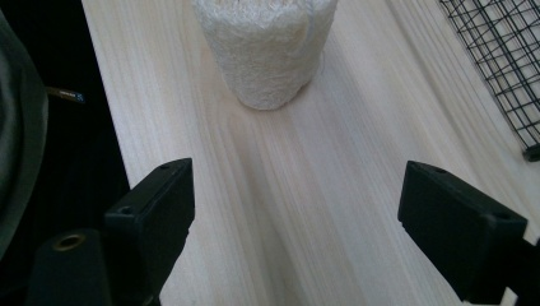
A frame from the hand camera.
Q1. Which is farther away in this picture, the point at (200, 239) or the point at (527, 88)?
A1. The point at (527, 88).

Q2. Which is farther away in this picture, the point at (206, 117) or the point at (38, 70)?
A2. The point at (38, 70).

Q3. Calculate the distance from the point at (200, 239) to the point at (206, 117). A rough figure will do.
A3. Approx. 7 cm.

